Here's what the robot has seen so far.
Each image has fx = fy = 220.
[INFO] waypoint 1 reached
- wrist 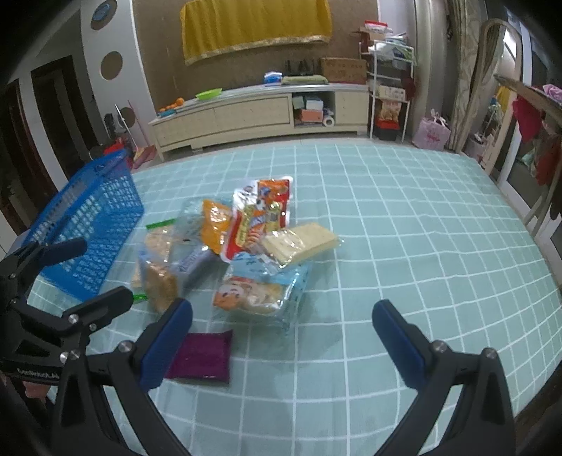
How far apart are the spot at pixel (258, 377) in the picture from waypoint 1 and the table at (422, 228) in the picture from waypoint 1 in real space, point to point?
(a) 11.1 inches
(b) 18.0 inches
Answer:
(a) 11.1 inches
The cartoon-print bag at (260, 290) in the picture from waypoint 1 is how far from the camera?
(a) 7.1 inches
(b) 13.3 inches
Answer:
(a) 7.1 inches
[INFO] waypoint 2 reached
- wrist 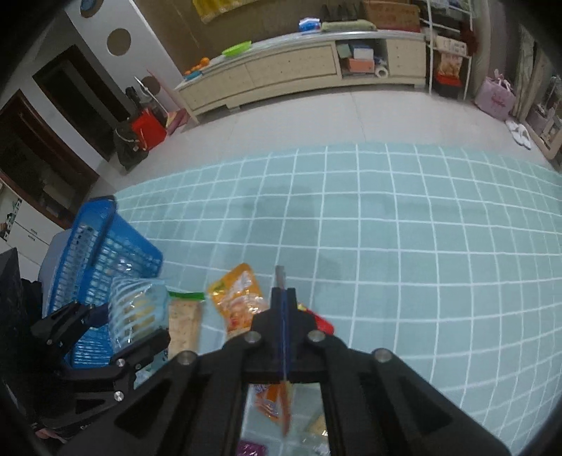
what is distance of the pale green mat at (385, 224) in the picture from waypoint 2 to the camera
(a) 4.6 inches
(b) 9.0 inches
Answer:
(b) 9.0 inches
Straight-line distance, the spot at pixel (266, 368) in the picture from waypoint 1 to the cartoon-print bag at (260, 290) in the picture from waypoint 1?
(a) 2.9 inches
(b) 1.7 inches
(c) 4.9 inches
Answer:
(a) 2.9 inches
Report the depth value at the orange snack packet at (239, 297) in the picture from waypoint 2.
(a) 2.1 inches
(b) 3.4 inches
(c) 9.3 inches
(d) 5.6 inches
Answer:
(c) 9.3 inches
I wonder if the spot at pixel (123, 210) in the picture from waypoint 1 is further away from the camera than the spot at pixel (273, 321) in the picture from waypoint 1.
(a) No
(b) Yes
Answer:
(b) Yes
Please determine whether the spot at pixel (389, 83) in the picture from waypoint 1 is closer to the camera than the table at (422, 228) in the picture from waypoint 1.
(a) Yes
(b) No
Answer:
(b) No
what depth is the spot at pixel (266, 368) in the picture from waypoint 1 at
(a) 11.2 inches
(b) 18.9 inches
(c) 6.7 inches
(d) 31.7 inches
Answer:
(c) 6.7 inches
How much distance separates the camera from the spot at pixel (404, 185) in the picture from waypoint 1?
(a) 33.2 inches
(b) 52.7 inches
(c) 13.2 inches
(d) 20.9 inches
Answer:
(c) 13.2 inches
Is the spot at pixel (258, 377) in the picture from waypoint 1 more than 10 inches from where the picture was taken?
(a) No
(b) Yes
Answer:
(a) No
